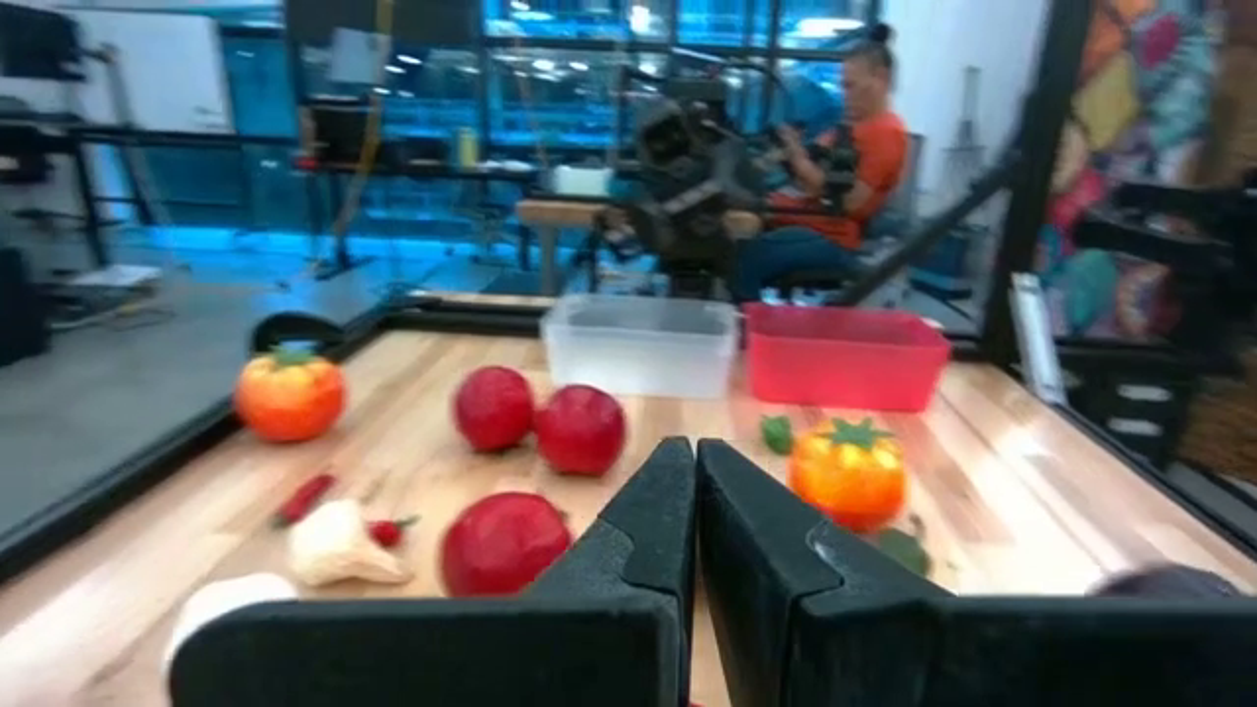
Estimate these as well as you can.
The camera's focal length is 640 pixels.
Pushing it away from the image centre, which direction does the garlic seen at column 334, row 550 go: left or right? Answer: left
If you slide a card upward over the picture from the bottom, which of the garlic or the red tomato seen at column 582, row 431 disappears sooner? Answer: the garlic
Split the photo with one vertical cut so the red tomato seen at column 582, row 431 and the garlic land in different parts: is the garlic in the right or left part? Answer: left
